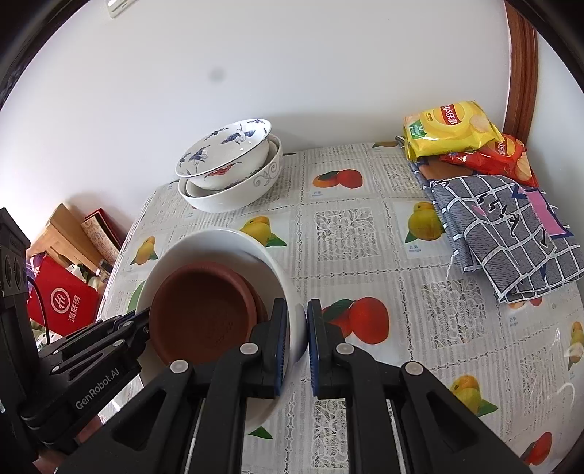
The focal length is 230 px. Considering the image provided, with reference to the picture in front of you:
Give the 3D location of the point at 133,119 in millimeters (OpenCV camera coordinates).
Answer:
(-394, -310, 366)

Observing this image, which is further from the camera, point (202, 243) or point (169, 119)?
point (169, 119)

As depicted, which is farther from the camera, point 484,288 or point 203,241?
point 484,288

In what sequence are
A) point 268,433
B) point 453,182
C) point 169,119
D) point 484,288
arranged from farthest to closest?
point 169,119 → point 453,182 → point 484,288 → point 268,433

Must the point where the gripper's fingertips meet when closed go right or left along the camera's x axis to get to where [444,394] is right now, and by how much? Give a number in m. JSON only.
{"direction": "right", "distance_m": 0.046}

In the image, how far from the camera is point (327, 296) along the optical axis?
0.250 m

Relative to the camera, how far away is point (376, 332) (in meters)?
0.213

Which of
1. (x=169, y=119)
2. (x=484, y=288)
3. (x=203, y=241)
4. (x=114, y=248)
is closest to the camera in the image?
(x=203, y=241)

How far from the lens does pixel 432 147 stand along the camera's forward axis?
0.293 metres

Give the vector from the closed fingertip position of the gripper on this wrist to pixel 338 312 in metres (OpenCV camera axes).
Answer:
(0.044, 0.033, 0.107)

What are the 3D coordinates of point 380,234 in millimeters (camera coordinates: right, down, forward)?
(110, -18, 282)

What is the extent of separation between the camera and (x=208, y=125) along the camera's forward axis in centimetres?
40.7

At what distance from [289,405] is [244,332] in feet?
0.430

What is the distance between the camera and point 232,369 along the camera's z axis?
0.065 meters

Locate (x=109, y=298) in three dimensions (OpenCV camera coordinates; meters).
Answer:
(-0.378, 0.100, 0.329)

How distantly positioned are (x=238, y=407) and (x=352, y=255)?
241mm

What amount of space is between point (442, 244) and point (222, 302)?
270mm

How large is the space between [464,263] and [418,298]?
0.070 meters

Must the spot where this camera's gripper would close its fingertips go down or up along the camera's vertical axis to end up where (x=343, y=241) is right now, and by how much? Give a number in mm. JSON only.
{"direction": "up", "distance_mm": 45}

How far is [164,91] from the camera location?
0.329 metres

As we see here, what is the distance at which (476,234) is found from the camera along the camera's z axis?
0.192 metres

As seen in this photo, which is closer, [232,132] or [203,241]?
[203,241]

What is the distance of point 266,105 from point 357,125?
190 millimetres

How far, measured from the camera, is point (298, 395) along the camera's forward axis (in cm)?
19.3

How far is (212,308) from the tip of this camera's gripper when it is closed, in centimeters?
5.4

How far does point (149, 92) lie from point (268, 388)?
56.3cm

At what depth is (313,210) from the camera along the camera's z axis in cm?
32.7
